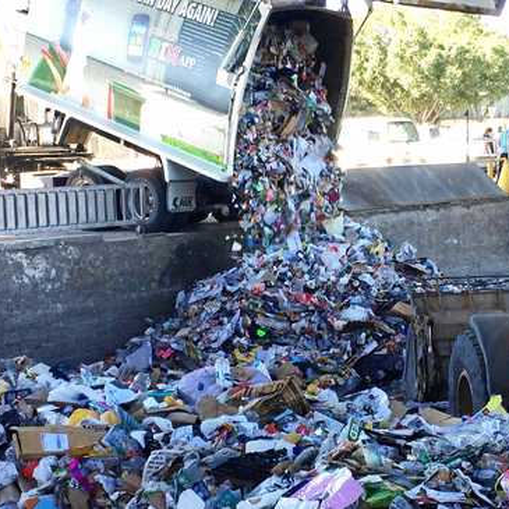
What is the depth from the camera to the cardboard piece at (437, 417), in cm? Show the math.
Opposite edges: (419, 408), (459, 423)
Actual size across the line of sight ≈ 22.6 cm
Apparent size = √((459 - 419)² + (423 - 408)²) = 43 px
Focal length ≈ 1040 px
Distance = focal length × actual size / apparent size = 1040 × 22.6 / 43 = 546.6 cm
